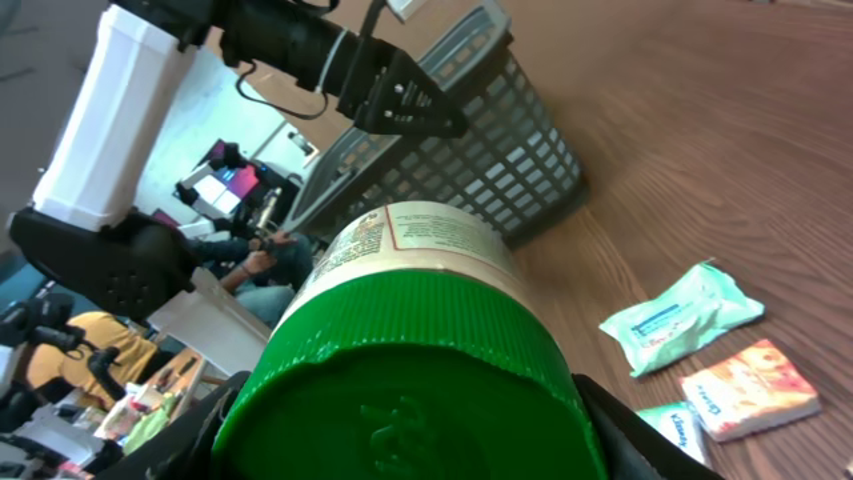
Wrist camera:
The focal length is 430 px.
1. open gripper how much for the teal packet located at (676, 322)? Tell me briefly.
Around 2.3 inches across.
2. What is the maximum extent of the teal packet located at (676, 322)? Tell me briefly.
Roughly 4.6 inches.
3. What's the range from the camera to the teal packet located at (676, 322)? Answer in a sentence.
The teal packet located at (676, 322) sits about 15.8 inches away.
4. please estimate depth for the dark grey basket
Tell me briefly.
Roughly 23.2 inches.
5. Depth of the green ribbed lid from the viewer? Tell me briefly.
Approximately 2.7 inches.
